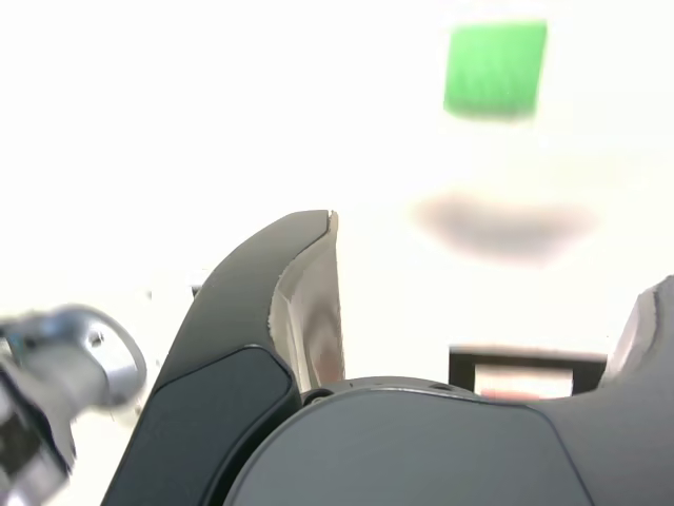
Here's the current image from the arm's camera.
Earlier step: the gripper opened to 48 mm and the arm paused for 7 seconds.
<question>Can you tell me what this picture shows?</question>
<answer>A dark grey gripper reaches over a bright white surface with a small green block, a black square-cornered frame and part of a metallic robot-like device at the left.</answer>
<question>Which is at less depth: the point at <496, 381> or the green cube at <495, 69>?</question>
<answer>green cube at <495, 69></answer>
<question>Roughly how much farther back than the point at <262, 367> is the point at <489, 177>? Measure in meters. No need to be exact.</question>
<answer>0.17</answer>
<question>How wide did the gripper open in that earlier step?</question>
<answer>The gripper opened to 48 mm.</answer>
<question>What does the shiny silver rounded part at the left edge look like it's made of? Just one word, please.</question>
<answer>Metal</answer>
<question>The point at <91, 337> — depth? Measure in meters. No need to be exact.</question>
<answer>0.34</answer>
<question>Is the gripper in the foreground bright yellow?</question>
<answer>No, it's dark grey.</answer>
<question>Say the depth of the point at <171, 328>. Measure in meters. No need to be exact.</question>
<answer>0.34</answer>
